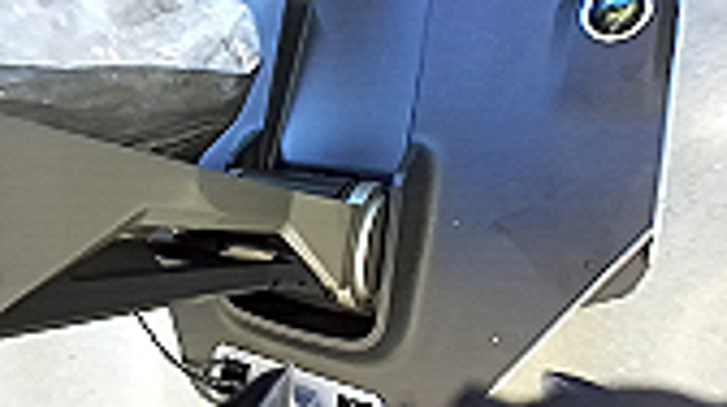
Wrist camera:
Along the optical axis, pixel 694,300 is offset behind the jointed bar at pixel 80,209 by 39.2 centimetres.
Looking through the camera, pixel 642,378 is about 58.0 centimetres away.
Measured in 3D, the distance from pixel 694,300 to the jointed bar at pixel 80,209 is 71.3 centimetres.
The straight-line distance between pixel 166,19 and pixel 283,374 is 27.6 centimetres.
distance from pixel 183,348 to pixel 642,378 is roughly 66.7 centimetres
